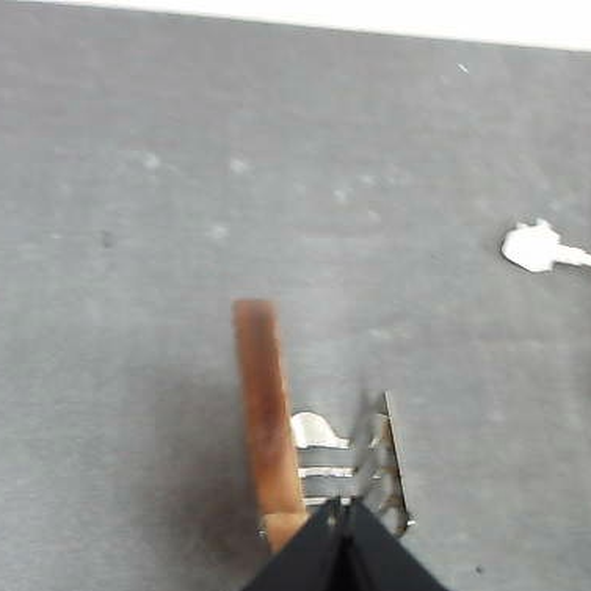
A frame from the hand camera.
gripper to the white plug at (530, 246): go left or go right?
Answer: right
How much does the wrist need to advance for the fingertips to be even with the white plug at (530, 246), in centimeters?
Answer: 42.6
